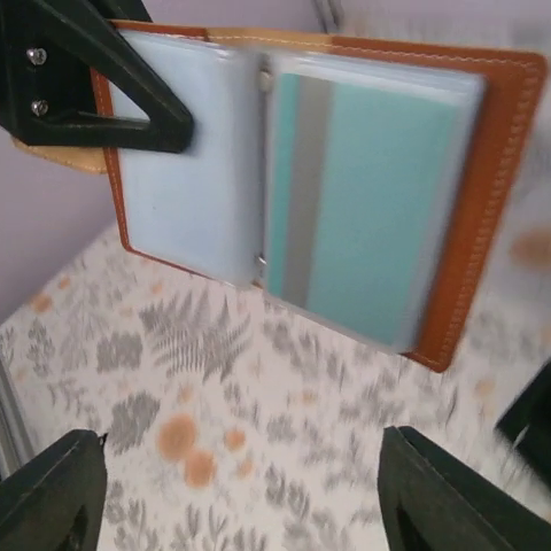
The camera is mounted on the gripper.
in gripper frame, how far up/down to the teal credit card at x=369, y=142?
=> Up: 4.6 cm.
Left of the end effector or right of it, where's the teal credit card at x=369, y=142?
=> Right.
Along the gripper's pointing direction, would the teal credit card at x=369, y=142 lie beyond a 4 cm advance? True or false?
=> True.
